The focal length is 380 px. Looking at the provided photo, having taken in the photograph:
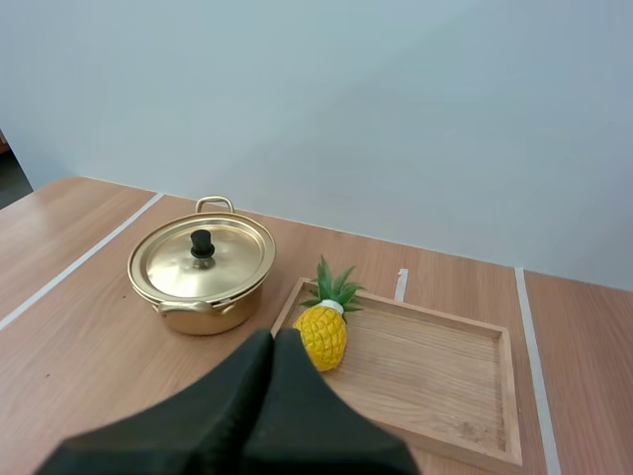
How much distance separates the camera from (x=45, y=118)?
675 millimetres

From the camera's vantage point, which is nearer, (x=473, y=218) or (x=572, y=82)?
(x=572, y=82)

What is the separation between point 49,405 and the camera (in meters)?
0.377

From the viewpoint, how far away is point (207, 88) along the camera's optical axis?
1.800 ft

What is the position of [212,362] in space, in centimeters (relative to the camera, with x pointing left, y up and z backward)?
(12.1, -13.5, -42.3)

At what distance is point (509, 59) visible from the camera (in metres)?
0.420

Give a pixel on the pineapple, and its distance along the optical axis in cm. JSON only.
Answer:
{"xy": [323, 333], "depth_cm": 38.0}

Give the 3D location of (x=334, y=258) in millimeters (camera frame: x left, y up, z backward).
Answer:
(-20, -26, -573)

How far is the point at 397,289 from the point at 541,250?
0.219m

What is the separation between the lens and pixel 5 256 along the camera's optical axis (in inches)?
21.63

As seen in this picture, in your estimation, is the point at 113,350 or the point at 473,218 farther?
the point at 473,218

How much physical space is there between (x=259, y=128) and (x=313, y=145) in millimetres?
84

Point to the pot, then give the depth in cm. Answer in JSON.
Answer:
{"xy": [203, 270], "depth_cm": 43.1}

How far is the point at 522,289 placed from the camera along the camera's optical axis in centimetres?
53.3

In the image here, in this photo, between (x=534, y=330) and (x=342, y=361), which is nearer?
(x=342, y=361)

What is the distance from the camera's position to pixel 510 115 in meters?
0.454

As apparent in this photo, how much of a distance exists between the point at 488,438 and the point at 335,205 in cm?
37.1

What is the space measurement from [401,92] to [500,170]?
165mm

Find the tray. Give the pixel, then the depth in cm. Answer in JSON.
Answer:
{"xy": [435, 371], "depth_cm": 41.5}

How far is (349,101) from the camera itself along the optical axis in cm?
50.0
